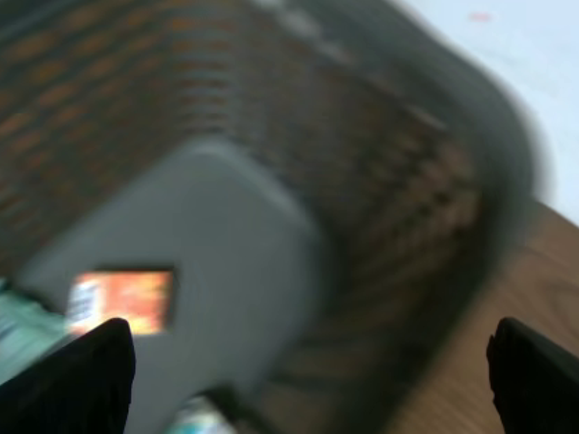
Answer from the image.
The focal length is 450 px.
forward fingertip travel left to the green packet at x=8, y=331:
194 mm
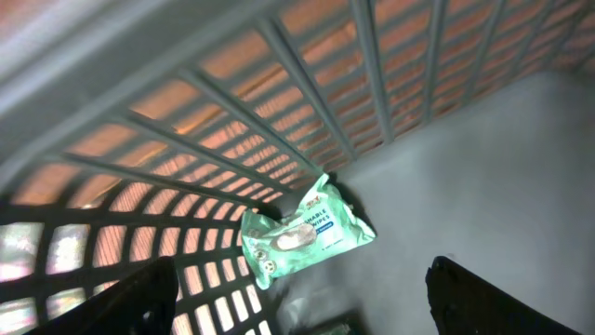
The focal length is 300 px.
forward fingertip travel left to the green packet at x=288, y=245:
148 mm
